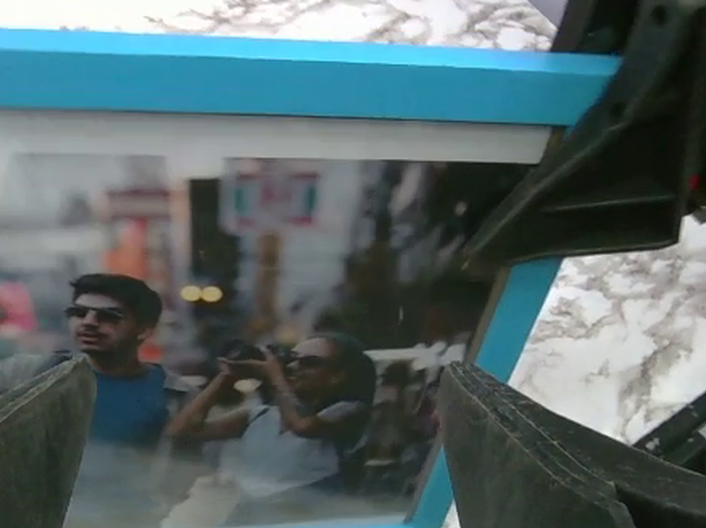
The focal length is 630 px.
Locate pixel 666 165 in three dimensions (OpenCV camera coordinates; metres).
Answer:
(0.114, -0.036, 0.243)

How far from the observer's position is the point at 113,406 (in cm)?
29.4

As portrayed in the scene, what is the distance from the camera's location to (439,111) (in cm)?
22.7

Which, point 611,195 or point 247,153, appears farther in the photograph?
point 611,195

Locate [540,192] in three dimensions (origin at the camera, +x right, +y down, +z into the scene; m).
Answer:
(0.071, -0.027, 0.249)

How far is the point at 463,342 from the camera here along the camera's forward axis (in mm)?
313

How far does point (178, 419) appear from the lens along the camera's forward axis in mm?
309

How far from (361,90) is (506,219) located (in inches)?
3.24

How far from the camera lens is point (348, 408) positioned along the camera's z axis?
0.329m

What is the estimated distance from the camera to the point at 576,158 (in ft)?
0.786

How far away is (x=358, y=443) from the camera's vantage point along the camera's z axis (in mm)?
350

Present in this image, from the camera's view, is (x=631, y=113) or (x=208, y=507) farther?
(x=208, y=507)

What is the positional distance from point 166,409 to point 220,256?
0.324 feet

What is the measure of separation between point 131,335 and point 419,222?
13.3cm

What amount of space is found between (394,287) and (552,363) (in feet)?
1.051

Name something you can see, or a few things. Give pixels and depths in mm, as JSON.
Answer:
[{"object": "blue top rail", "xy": [178, 70], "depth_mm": 196}]

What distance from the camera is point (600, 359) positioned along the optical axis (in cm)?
56.6

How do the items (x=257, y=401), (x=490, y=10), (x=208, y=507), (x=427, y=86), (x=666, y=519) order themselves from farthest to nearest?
(x=490, y=10) → (x=208, y=507) → (x=257, y=401) → (x=427, y=86) → (x=666, y=519)
